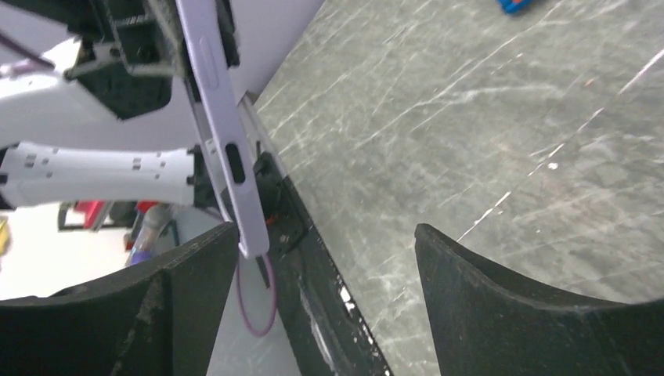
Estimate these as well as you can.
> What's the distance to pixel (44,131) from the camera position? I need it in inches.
12.5 inches
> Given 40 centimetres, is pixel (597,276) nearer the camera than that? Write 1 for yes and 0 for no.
1
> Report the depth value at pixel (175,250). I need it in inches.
4.2 inches
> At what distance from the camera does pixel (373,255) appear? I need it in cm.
40.9 centimetres
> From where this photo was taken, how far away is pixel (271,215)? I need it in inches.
21.3 inches
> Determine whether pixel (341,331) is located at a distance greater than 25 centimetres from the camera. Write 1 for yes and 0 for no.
1
